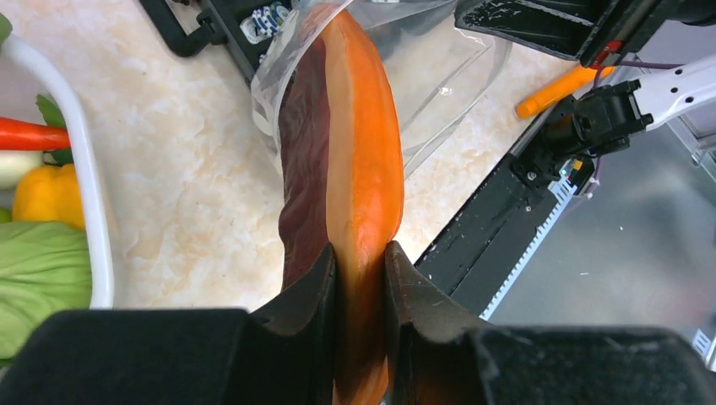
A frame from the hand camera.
What's the range from the camera to the spot at <104, 82> (metres)?
Along the camera's viewing axis, the spot at <104, 82> is 0.406 m out.
What's the range from the camera to the spot at <218, 342> (metres)?
Along the camera's viewing axis, the spot at <218, 342> is 0.036 m out.
What's the range from the camera to the spot at <454, 251> (metres)?
Along the camera's viewing axis, the spot at <454, 251> is 0.512 m out.
What's the range from the camera to the spot at <317, 387> (metres)?
Along the camera's viewing axis, the spot at <317, 387> is 0.085 m out.
What's the range from the camera to the spot at <125, 215> (metres)?
Along the camera's viewing axis, the spot at <125, 215> is 0.392 m out.
What's the range from the camera to the spot at <261, 38> (metres)?
Along the camera's viewing axis, the spot at <261, 38> is 0.426 m out.
